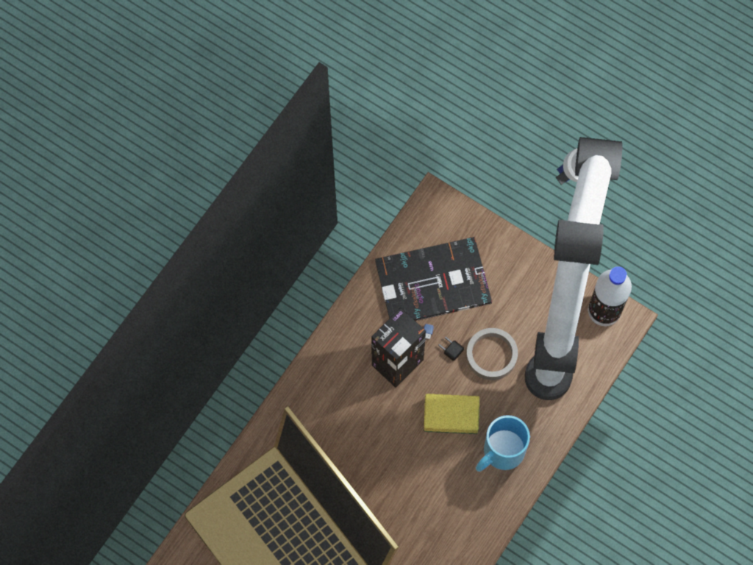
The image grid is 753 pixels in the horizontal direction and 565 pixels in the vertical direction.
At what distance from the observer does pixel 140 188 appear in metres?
4.211

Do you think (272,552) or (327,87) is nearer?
(272,552)

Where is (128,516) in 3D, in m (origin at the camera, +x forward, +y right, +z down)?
(3.959, -0.548, 0.517)

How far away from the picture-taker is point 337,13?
4.358 m

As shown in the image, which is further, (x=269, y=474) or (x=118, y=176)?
(x=118, y=176)

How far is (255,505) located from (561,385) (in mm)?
607

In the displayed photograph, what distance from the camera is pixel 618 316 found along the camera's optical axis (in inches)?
132.92

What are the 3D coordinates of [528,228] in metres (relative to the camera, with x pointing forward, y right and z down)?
(4.177, 0.354, -0.126)

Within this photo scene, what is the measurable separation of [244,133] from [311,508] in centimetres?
125.7

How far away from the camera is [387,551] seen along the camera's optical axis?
10.189 ft

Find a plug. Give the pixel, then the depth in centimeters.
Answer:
(452, 349), 337.3 centimeters

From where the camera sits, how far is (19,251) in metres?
4.161

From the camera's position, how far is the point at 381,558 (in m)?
3.154

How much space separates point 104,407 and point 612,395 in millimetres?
1249

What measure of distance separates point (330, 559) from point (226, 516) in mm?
206

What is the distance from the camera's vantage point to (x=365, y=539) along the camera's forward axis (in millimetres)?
3168

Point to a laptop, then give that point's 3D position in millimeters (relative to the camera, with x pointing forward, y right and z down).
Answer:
(290, 510), at (3279, -157, 418)

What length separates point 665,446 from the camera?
157.79 inches
